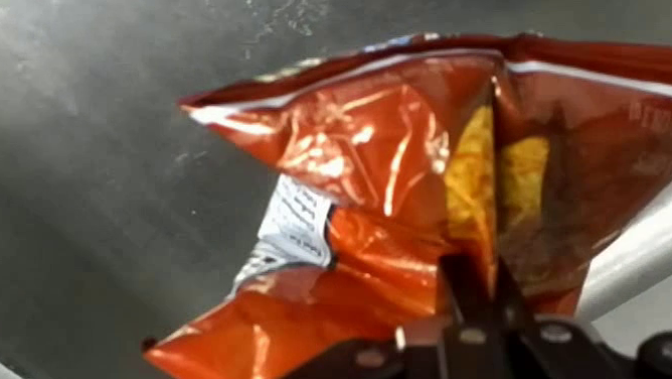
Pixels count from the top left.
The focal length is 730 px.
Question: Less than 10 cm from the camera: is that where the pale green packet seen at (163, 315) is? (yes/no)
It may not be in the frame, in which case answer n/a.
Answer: n/a

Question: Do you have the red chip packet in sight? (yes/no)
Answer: yes

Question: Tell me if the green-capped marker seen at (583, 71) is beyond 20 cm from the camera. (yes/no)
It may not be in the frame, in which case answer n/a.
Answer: n/a

